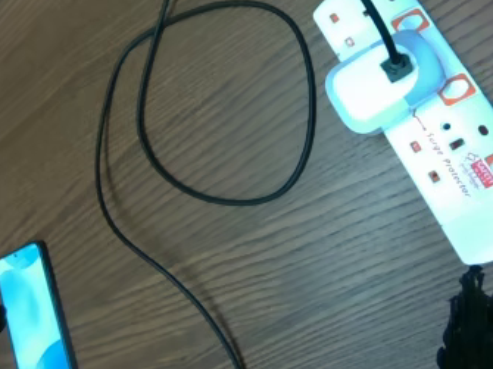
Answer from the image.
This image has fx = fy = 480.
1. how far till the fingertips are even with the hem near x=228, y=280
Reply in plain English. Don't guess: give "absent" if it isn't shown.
absent
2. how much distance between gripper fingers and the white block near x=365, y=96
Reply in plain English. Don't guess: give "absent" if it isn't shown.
The white block near x=365, y=96 is located 231mm from the end effector's fingertips.
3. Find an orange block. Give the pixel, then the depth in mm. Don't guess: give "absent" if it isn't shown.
absent
